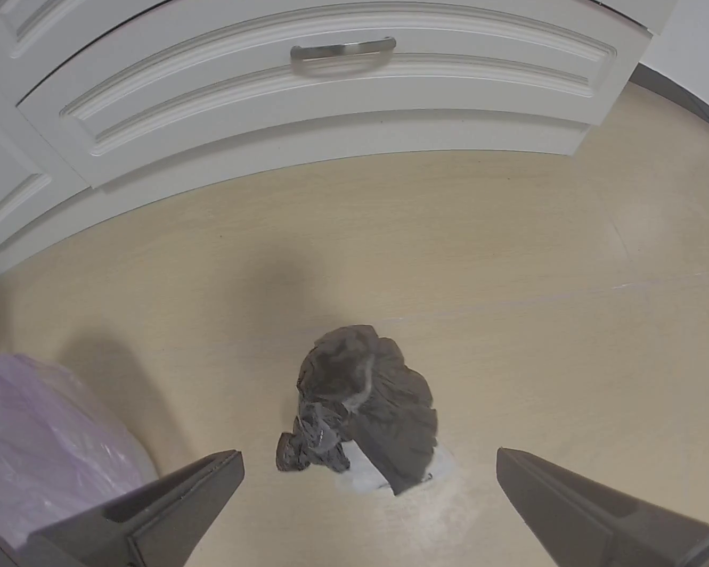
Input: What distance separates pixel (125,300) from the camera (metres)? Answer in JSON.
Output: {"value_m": 0.329}
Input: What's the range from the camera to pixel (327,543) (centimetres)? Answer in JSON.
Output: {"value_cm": 19.6}
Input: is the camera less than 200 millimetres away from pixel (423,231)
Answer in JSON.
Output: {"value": false}
